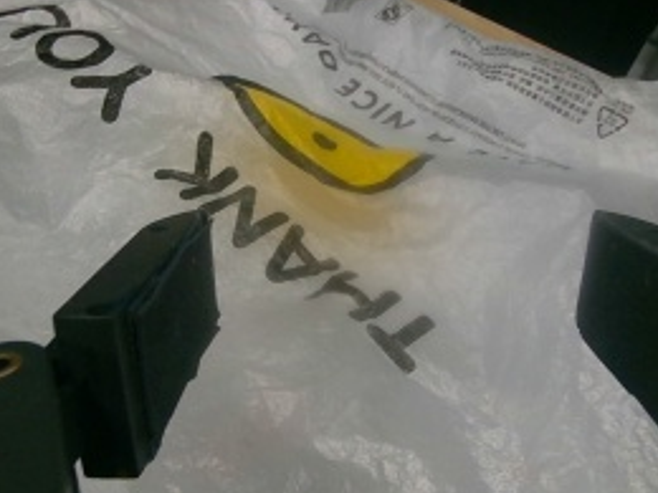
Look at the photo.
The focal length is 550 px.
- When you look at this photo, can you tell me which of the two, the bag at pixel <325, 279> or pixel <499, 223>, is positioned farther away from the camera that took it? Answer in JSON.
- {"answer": "pixel <499, 223>"}
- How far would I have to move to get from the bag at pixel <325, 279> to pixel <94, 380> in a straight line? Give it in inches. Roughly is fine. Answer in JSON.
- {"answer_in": 6}
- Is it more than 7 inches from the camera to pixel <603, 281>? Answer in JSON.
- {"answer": false}
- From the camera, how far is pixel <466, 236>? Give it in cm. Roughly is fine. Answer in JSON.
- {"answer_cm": 26}
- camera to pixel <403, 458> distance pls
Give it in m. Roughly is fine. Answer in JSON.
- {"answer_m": 0.17}
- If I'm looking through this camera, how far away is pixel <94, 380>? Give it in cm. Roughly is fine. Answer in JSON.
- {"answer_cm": 7}
